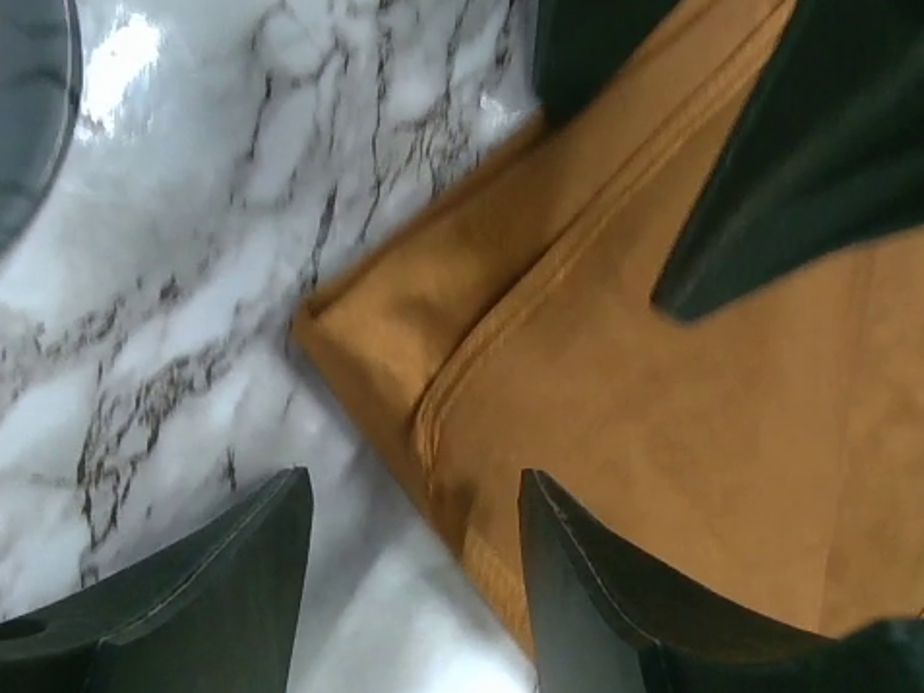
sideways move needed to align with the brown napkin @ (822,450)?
Probably 0.126 meters to the right.

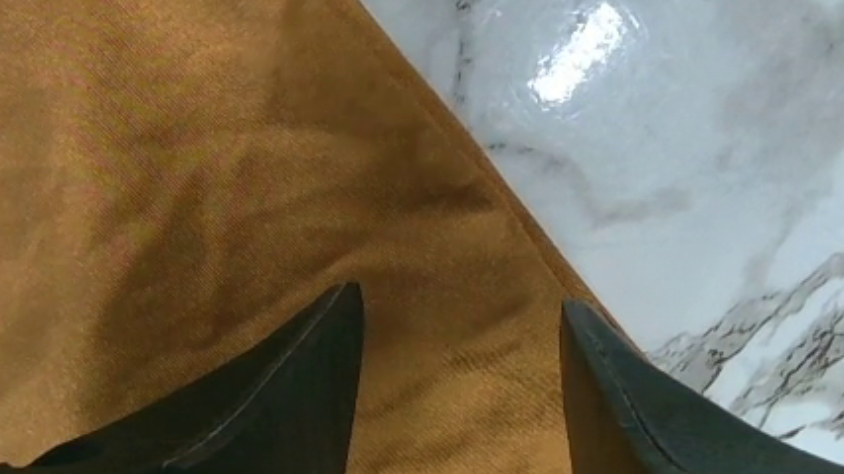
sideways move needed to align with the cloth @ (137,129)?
Probably 0.064 meters to the left.

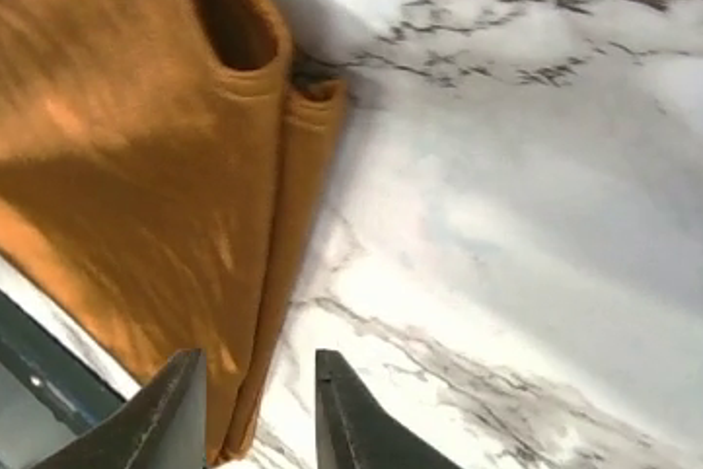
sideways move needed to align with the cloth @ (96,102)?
Probably 0.054 meters to the left.

